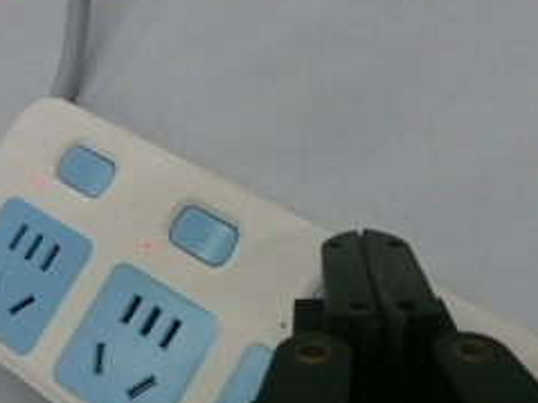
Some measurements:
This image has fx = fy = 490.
**Question:** What's the blue switch's width? (Unit: centimetres)
**Answer:** about 1.1 centimeters

**Question:** Distance of the blue switch from the lens? (Unit: centimetres)
**Answer:** about 12.5 centimeters

**Question:** Range to the white power strip? (Unit: centimetres)
**Answer:** about 12.0 centimeters

